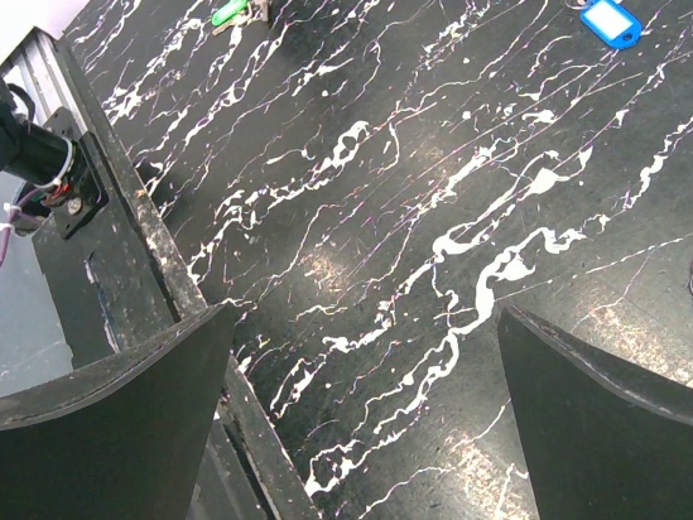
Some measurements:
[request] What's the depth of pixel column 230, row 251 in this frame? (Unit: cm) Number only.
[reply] 43.1
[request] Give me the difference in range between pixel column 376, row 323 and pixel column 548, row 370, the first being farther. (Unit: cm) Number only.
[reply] 23.5
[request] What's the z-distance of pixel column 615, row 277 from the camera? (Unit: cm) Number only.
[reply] 27.9
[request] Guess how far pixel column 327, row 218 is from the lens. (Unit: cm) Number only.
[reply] 39.1
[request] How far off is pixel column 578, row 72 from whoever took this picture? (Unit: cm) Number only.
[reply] 32.6
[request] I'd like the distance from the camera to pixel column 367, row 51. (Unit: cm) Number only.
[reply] 42.4
